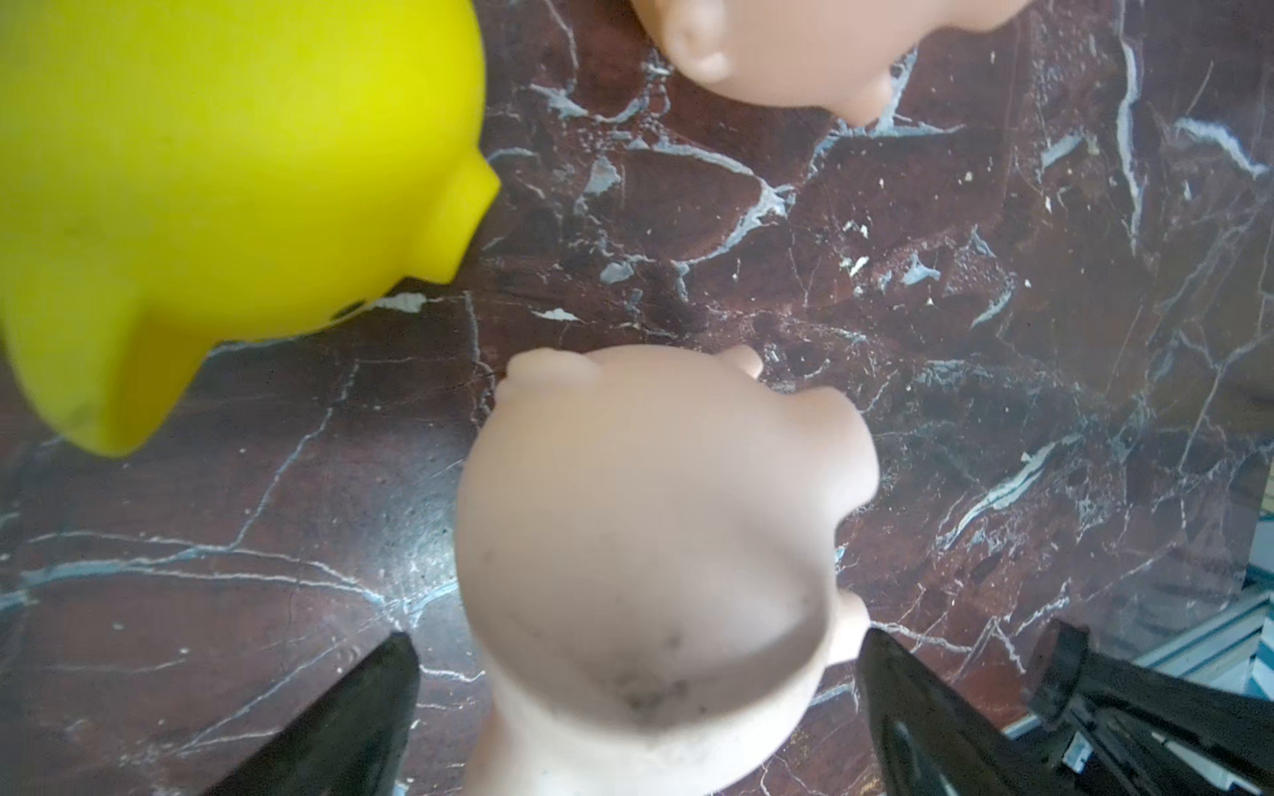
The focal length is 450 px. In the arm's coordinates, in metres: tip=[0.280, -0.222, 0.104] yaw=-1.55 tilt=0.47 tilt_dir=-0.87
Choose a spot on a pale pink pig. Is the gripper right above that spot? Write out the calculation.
Pale pink pig: pixel (655, 550)
Going straight down, the gripper lands at: (635, 648)
Error right in the image ≈ 0.001 m
Error up in the image ≈ 0.025 m
Image right, in the arm's axes = (cos(yaw), sin(yaw)) = (cos(-1.55), sin(-1.55)) = (0.021, -1.000)
Image up, in the arm's axes = (-sin(yaw), cos(yaw)) = (1.000, 0.021)
Move = error right × image right + error up × image up = 0.001 × (0.021, -1.000) + 0.025 × (1.000, 0.021) = (0.025, 0.000) m
Goal = tip + move = (0.280, -0.222) + (0.025, 0.000) = (0.305, -0.222) m
Distance to move = √(0.025² + 0.000²) = 0.025 m
Lined up (within 0.02 m)? 0.025 ≥ 0.02, so no
